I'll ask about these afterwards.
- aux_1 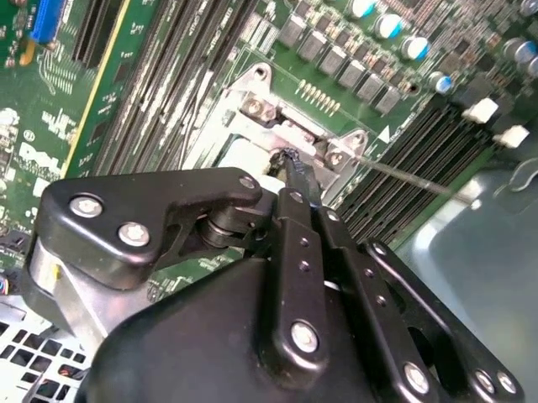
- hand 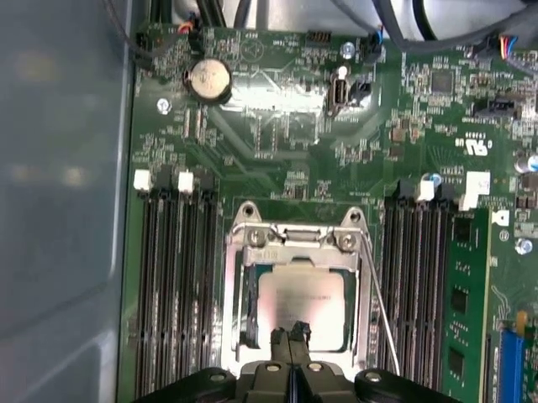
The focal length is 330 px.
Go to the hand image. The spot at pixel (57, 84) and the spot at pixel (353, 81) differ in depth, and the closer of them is the spot at pixel (57, 84).
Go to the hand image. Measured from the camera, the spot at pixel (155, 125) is 17.3 centimetres away.
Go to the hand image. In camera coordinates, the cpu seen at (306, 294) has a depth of 16.6 centimetres.
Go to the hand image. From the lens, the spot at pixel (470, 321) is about 15.3 centimetres away.
